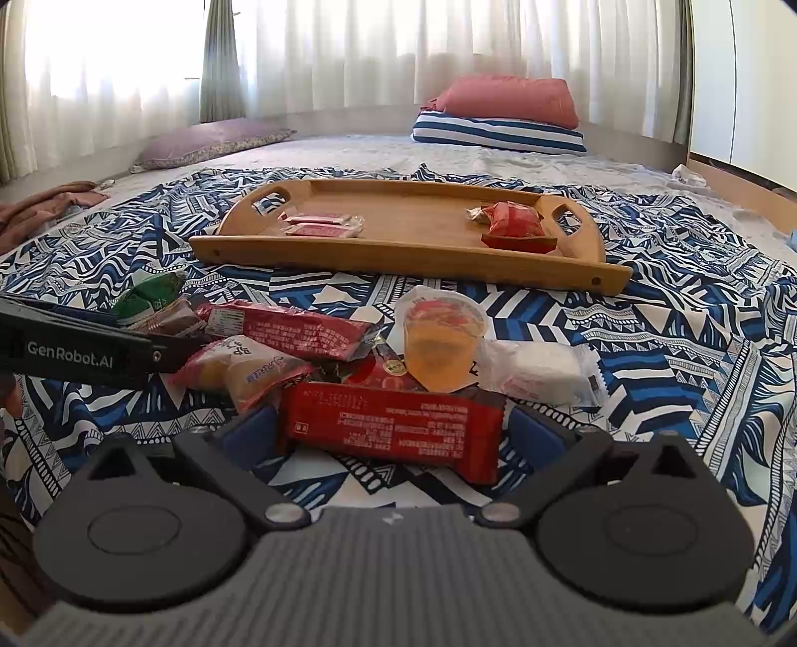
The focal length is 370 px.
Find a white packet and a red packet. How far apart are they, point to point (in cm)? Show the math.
White packet: pixel (552, 374), depth ~ 15.7 cm
Red packet: pixel (455, 432), depth ~ 12.9 cm
Difference across the image ~ 5.2 cm
Depth difference = 15.7 - 12.9 = 2.8 cm
Straight-line distance = sqrt(difference across the image**2 + depth difference**2) = sqrt(5.2**2 + 2.8**2) = 5.9 cm
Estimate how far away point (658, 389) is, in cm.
16.0
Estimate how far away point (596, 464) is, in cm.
7.0
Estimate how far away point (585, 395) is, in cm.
15.4
